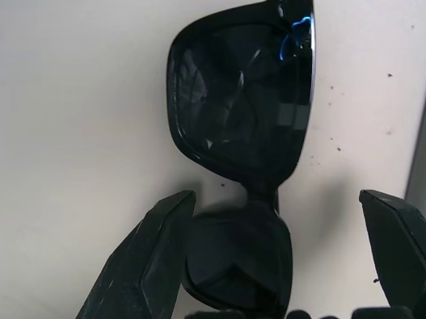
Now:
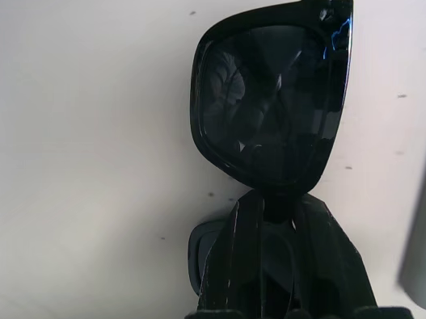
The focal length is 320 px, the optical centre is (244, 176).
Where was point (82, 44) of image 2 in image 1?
[65, 32]
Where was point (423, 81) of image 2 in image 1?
[409, 60]
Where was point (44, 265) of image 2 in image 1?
[39, 259]
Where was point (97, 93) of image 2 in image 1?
[82, 82]
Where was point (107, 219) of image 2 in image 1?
[99, 210]
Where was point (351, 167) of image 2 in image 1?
[340, 148]
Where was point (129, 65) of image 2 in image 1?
[113, 52]
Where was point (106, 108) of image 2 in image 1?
[92, 97]
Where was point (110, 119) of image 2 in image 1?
[97, 108]
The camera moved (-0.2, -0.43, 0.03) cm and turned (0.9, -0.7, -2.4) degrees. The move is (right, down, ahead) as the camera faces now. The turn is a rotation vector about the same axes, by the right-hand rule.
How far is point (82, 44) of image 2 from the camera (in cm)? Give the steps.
Same point in image 1: (65, 32)
Lens distortion: small
Corrected for the turn = (65, 32) rotated by (-0.9, 0.7, 2.4) degrees = (77, 32)
Shift in y = 32 - 44 = -12 px
Pixels from centre = 32 - 176 = -144 px
Depth = (focal length * move down - pixels from centre * move ahead) / shift = (320 * (-0.43) - (-144) * 0.03) / (-12) = (-137.6 - (-4.32)) / (-12) = -133.28 / (-12) = 11.1 cm
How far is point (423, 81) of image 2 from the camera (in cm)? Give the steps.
Same point in image 1: (409, 60)
Lens distortion: small
Corrected for the turn = (409, 60) rotated by (-0.9, 0.7, 2.4) degrees = (418, 72)
Shift in y = 72 - 81 = -9 px, too small to triangulate
Estimated depth: about 13.6 cm
